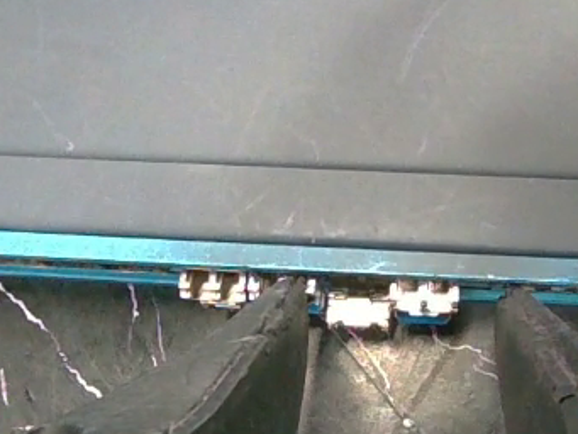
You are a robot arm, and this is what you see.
**Which object, the spot at pixel 250,256 or the spot at pixel 211,389, has more distance to the camera?**
spot at pixel 250,256

**depth check: the spot at pixel 365,22 beyond the spot at pixel 197,431?**
yes

**Which is closer to the camera if you compare the spot at pixel 0,373 and the spot at pixel 195,273?**
spot at pixel 195,273

**For this image, determine the depth of the spot at pixel 160,200. (in cm) Just the number.**
15

